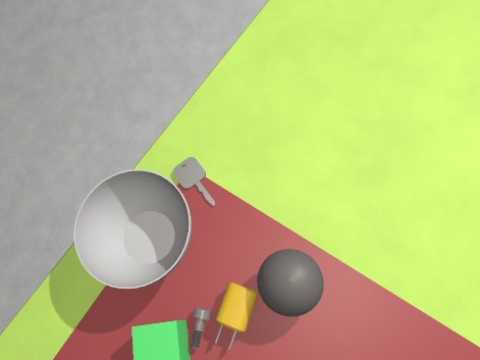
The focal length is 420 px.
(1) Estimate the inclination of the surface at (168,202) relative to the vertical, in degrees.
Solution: approximately 35 deg
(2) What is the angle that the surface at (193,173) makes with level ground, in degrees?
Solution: approximately 0 deg
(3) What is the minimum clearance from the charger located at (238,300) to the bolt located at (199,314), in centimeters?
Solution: approximately 0.6 centimeters
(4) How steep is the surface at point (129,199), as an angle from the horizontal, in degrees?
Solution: approximately 56 deg
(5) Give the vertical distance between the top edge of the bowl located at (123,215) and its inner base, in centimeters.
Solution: approximately 5.1 centimeters
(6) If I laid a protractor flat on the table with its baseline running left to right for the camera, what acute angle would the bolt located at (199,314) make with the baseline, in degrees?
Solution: approximately 79 deg
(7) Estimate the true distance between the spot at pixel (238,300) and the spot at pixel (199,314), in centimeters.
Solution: approximately 3.8 centimeters
